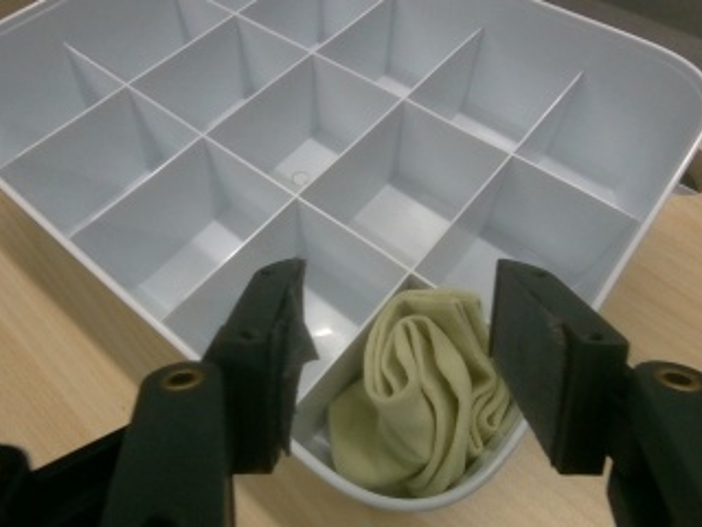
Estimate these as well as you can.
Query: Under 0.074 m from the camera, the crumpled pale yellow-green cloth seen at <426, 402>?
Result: No.
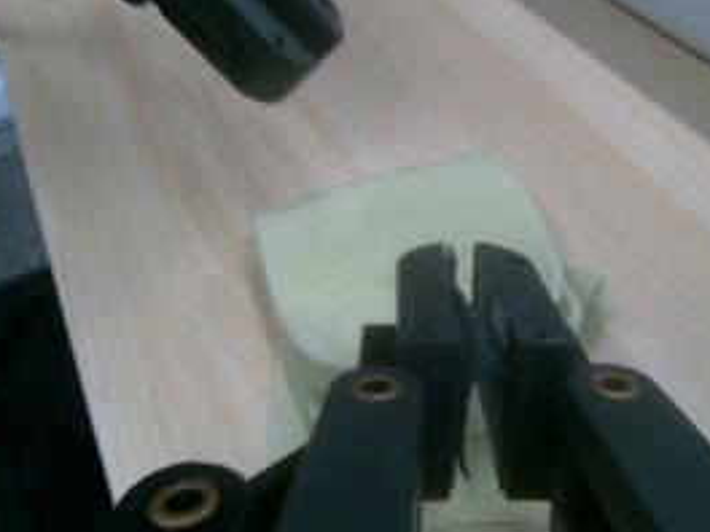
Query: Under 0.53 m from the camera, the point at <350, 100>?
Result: Yes.
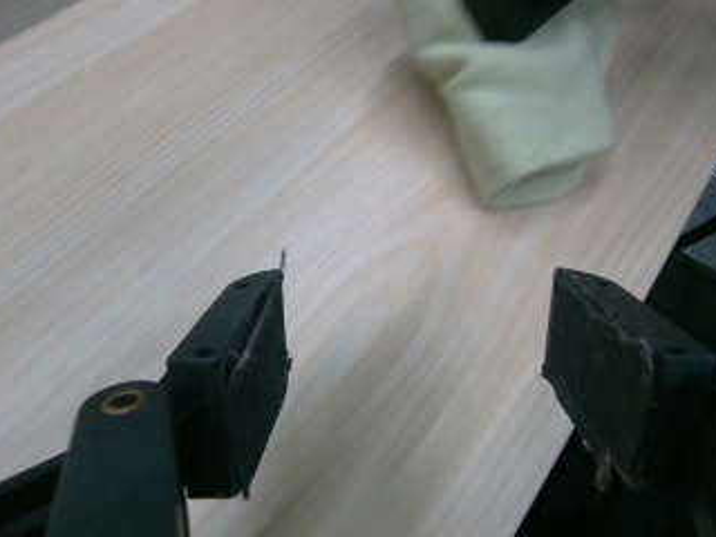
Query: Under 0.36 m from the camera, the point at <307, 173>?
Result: Yes.
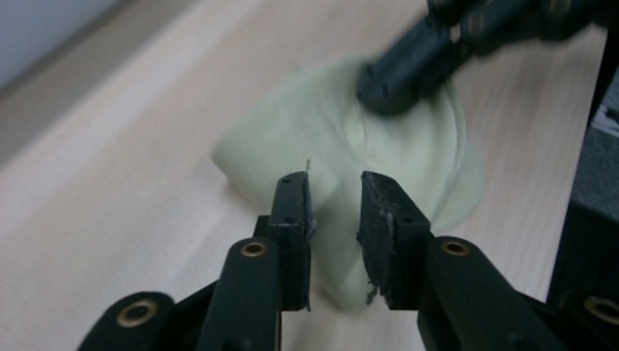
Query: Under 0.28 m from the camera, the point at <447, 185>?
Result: Yes.
